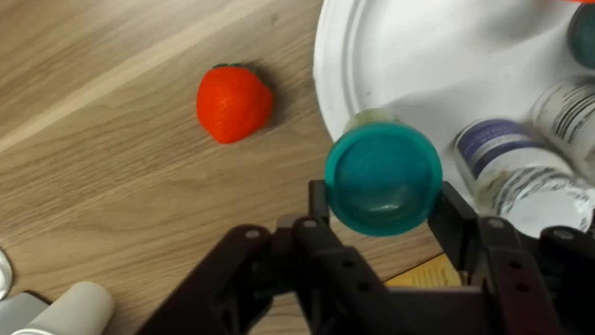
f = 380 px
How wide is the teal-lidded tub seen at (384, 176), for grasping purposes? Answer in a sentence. To fit around the teal-lidded tub seen at (384, 176), the fingers should spread 5.0 centimetres.
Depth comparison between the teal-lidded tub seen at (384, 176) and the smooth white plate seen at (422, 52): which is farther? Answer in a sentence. In terms of distance to the camera, between the teal-lidded tub seen at (384, 176) and the smooth white plate seen at (422, 52) the larger belongs to the smooth white plate.
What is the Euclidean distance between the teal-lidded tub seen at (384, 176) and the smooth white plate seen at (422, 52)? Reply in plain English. Straight-line distance, the teal-lidded tub seen at (384, 176) to the smooth white plate seen at (422, 52): 10.0 centimetres.
